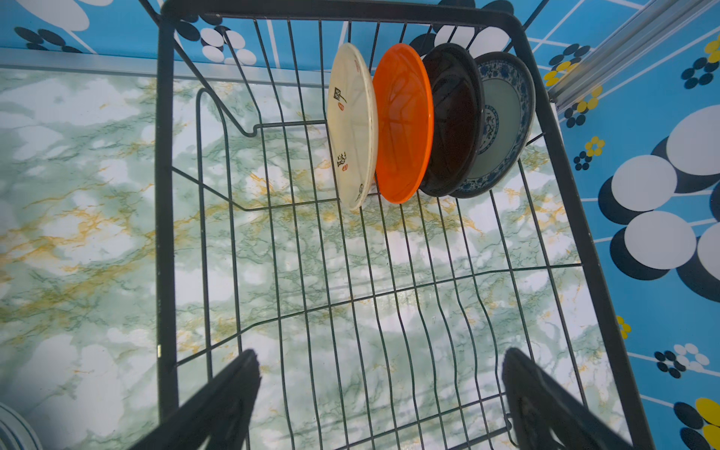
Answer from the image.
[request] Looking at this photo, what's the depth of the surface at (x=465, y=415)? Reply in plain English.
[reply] I'd estimate 31.0 cm.
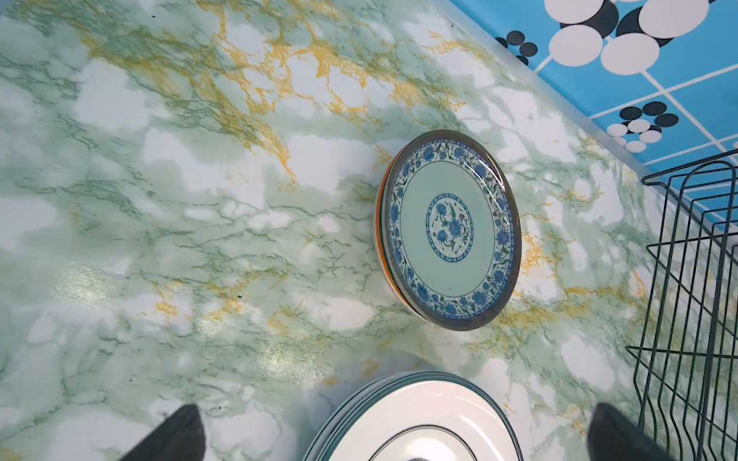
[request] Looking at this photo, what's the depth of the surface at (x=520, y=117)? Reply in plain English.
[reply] I'd estimate 42.2 cm.
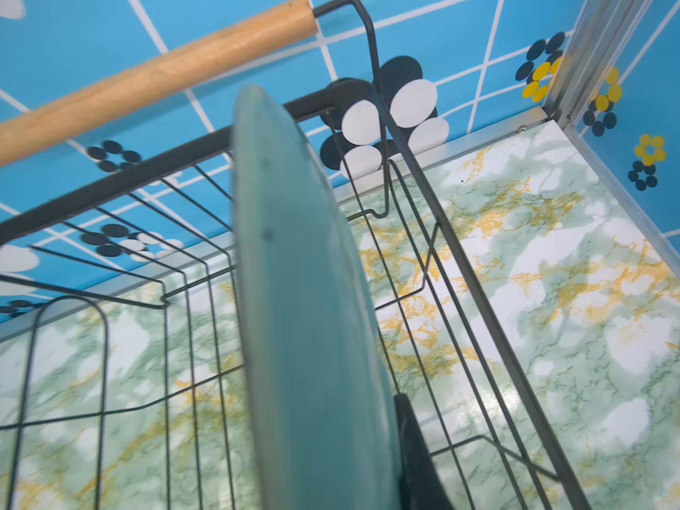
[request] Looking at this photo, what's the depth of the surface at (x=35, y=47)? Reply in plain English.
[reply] I'd estimate 21.4 cm.
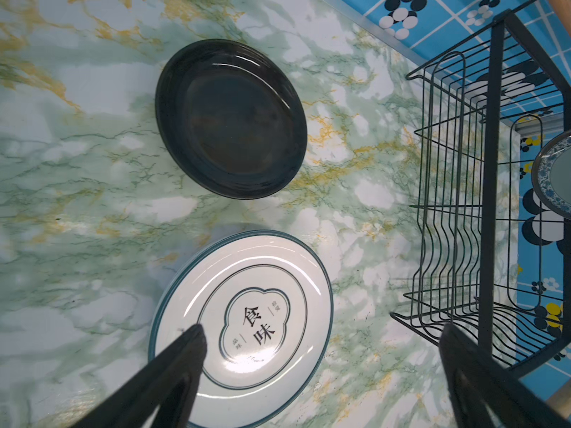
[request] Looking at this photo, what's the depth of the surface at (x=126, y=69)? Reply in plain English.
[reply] I'd estimate 24.1 cm.
